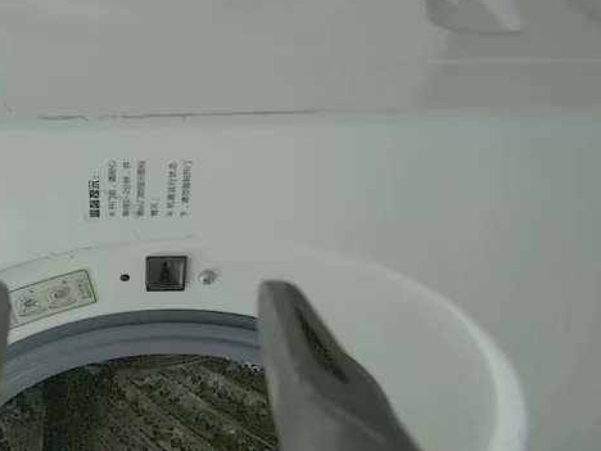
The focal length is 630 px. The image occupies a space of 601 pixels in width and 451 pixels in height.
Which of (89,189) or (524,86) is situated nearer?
(89,189)

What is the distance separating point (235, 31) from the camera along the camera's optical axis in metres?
0.364

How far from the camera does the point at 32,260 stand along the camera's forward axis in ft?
0.929

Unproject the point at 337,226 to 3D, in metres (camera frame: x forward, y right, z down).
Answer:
(0.319, 0.016, 0.001)

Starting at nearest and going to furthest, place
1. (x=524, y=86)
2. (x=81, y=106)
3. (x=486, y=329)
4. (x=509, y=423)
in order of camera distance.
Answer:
(x=81, y=106), (x=524, y=86), (x=486, y=329), (x=509, y=423)

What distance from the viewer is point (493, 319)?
1.253ft

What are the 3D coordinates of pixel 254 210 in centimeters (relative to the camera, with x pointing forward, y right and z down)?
(30.1, -2.2, -0.8)

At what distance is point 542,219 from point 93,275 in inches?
8.90

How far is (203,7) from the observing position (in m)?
0.400

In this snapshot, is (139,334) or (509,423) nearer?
(139,334)

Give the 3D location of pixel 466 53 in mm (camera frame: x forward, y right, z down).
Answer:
(363, 82, -88)

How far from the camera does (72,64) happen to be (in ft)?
0.982

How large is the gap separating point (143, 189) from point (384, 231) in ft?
0.396

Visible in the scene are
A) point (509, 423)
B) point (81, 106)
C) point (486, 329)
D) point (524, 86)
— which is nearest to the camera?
point (81, 106)

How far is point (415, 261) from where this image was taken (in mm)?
344

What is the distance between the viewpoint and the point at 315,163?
0.295m

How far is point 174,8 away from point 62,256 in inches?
7.05

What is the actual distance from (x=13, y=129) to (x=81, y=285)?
0.351ft

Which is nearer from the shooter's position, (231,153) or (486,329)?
(231,153)

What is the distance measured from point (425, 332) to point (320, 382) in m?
0.326

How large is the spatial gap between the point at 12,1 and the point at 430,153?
10.71 inches

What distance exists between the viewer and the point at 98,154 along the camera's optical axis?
0.863 ft

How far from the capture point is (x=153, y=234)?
0.962 feet
